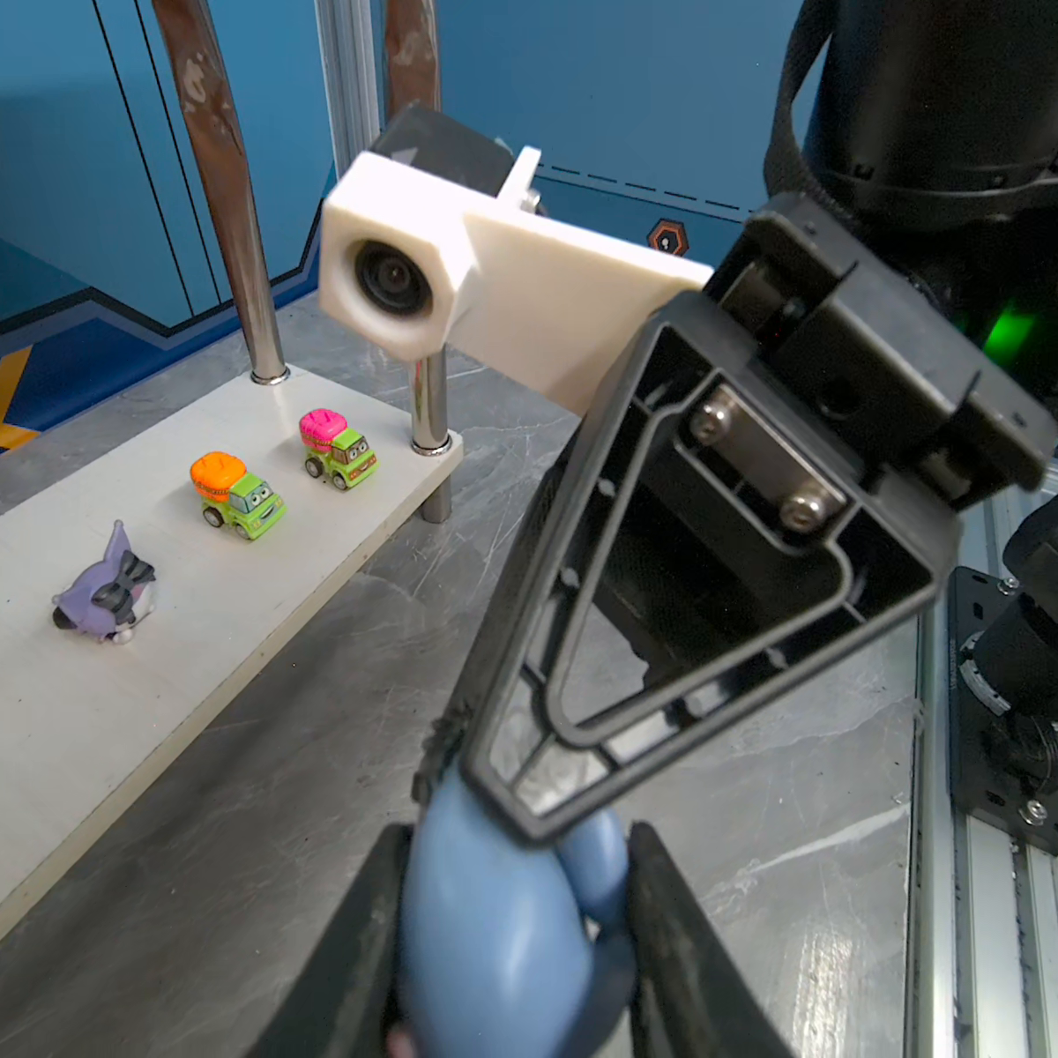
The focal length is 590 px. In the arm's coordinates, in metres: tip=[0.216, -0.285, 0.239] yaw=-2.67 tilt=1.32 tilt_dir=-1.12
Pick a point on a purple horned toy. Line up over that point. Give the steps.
Purple horned toy: at (108, 600)
Spot straight below the gripper: (522, 853)
Offset right in the picture ≈ -0.187 m
Offset up in the picture ≈ 0.148 m
Picture right, in the arm's axes = (cos(yaw), sin(yaw)) = (cos(-2.67), sin(-2.67)) = (-0.891, -0.454)
Picture up, in the arm's axes = (-sin(yaw), cos(yaw)) = (0.454, -0.891)
Move = offset right * picture right + offset up * picture up = -0.187 * (-0.891, -0.454) + 0.148 * (0.454, -0.891) = (0.234, -0.047) m
Target = tip + move = (0.216, -0.285) + (0.234, -0.047) = (0.450, -0.332) m
Length of the move = sqrt(0.234^2 + (-0.047)^2) = 0.239 m
Lined up already (within 0.02 m)? 0.239 >= 0.02, so no
